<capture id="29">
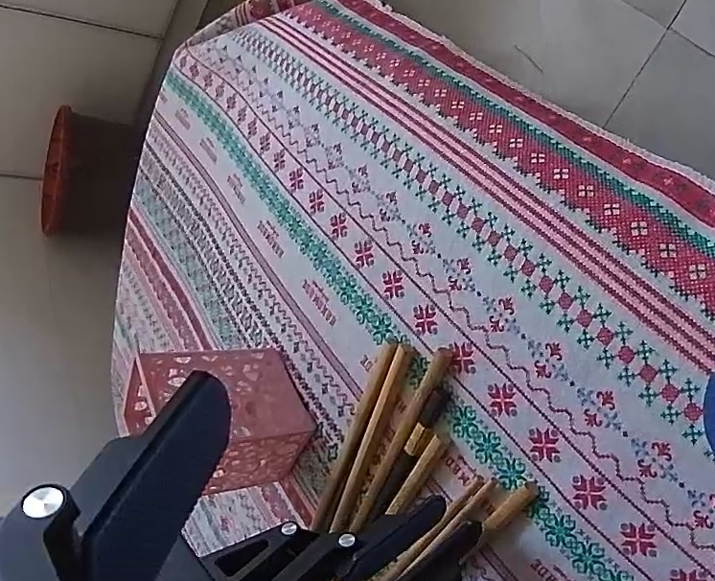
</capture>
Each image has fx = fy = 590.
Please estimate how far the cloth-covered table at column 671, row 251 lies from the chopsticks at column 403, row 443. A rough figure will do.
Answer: 17 centimeters
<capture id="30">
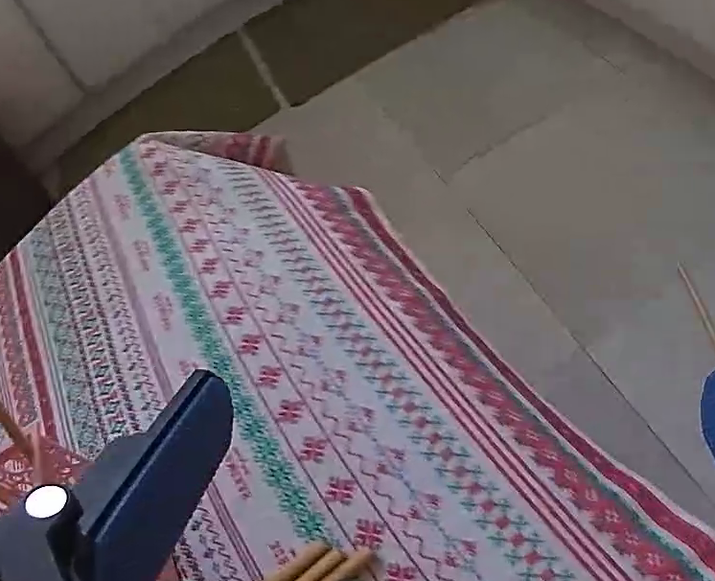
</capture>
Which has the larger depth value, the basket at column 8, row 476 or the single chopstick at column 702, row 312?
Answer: the single chopstick
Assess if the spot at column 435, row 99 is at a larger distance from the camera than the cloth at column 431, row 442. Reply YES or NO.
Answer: YES
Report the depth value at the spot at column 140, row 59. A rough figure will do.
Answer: 114 centimeters
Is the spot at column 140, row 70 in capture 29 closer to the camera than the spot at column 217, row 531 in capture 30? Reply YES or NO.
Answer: NO
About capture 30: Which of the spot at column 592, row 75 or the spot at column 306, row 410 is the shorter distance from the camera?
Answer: the spot at column 306, row 410
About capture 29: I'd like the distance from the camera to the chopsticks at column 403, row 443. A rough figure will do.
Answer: 30 centimeters
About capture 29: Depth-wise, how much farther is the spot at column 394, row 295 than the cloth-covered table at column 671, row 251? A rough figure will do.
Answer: 11 centimeters
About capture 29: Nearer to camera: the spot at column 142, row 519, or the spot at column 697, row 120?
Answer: the spot at column 142, row 519
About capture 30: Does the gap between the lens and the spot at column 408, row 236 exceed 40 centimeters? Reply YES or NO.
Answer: YES
